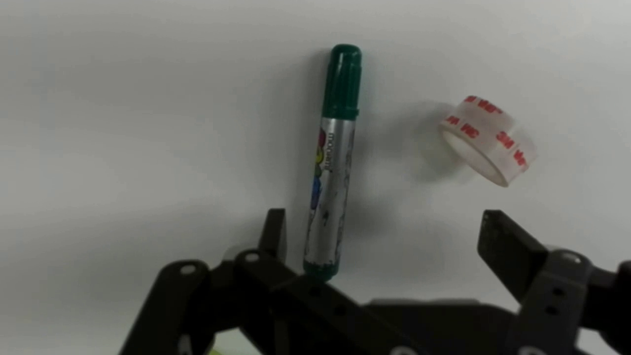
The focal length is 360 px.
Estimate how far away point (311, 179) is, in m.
0.19
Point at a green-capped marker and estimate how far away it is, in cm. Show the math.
Location: (331, 187)
Endpoints: (315, 160), (351, 164)
Size in pixels = √((351 − 315)² + (164 − 160)²) = 36 px
Physical size ≈ 1.8 cm
Depth = focal length × physical size / size in pixels = 360 × 1.8 / 36 = 18.0 cm
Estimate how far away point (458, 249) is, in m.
0.21
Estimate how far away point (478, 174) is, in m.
0.20
